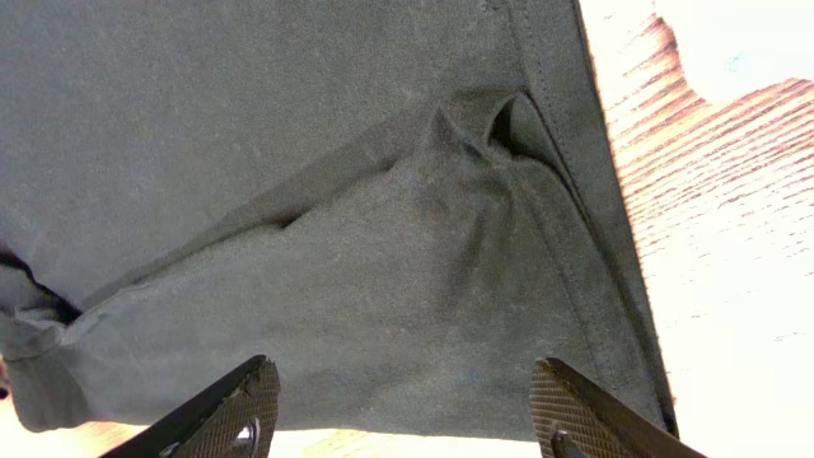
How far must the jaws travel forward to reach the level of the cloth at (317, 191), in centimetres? 10.3cm.
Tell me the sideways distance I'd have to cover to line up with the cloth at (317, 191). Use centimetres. 3.9cm left.
